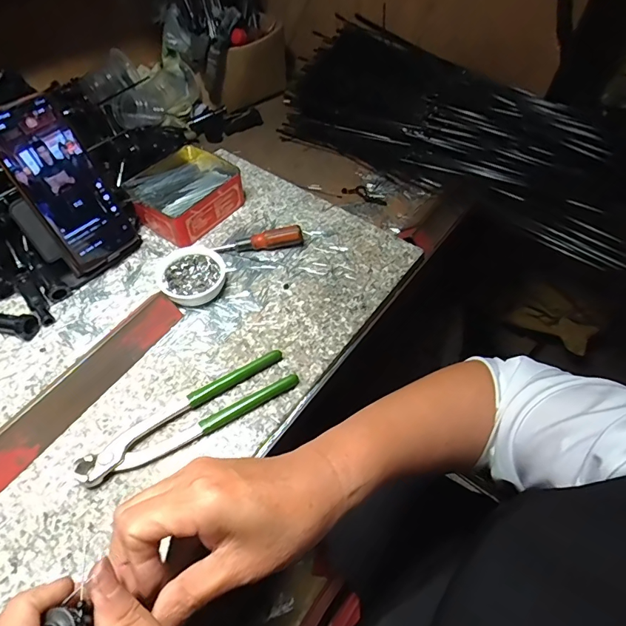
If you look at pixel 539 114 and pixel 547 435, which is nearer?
pixel 547 435

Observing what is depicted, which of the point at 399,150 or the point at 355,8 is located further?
the point at 355,8

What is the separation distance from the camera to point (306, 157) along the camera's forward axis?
0.673 m

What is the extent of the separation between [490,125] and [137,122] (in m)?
0.526

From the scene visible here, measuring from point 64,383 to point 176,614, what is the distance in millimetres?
262

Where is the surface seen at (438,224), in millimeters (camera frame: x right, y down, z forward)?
(185, -130, 628)

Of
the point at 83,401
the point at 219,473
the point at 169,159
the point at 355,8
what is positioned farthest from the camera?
the point at 355,8

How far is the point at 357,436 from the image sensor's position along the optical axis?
282 mm

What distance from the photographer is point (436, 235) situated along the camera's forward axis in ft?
2.112

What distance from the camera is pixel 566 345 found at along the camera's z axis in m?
1.164

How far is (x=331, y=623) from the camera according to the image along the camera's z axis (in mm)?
948

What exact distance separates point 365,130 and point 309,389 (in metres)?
0.447

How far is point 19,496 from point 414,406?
1.085ft

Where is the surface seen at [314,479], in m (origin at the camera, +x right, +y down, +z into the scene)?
(0.001, 0.096, 0.246)

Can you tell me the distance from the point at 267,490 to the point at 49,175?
0.394m

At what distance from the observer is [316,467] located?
25.3cm

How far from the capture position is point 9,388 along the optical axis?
16.22 inches

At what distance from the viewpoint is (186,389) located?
1.354 ft

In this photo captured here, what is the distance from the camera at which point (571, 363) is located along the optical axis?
1.183 metres

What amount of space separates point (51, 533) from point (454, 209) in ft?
1.893

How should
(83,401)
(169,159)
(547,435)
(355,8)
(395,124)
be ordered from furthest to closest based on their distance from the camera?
(355,8) → (395,124) → (169,159) → (83,401) → (547,435)

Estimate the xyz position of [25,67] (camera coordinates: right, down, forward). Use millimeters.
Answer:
(-454, -387, 672)

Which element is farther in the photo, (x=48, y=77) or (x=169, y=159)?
(x=48, y=77)
